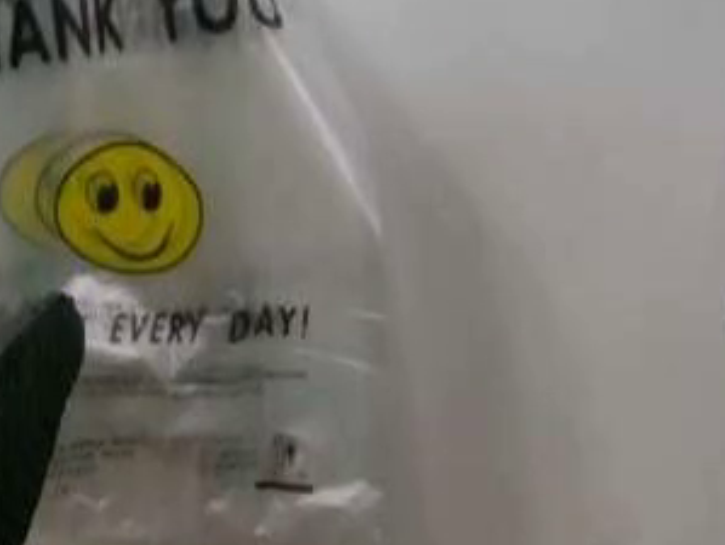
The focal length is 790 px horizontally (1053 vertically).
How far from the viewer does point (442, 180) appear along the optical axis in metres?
0.51

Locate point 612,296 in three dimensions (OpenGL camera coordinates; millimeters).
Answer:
(163, -12, -524)

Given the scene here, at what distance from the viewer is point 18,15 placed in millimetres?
451

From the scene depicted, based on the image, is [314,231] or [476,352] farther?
[476,352]

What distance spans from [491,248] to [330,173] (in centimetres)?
13.5

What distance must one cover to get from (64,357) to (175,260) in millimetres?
353

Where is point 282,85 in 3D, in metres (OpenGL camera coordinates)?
(-0.043, 0.074, -0.420)

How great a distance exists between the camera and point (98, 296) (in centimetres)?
47.8

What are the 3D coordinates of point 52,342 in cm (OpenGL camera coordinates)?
(-4.4, -0.7, -10.9)

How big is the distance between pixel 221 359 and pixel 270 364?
3.0 cm

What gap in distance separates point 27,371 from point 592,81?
17.36 inches

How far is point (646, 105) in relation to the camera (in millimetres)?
494

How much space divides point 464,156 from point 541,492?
19.1 cm

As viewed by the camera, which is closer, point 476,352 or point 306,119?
point 306,119

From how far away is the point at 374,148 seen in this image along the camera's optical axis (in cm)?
50.0

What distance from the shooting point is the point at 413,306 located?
0.53 meters

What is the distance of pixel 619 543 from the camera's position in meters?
0.57

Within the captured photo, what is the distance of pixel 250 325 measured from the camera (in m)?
0.46

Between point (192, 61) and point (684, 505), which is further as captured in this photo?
point (684, 505)

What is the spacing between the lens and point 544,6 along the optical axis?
480mm
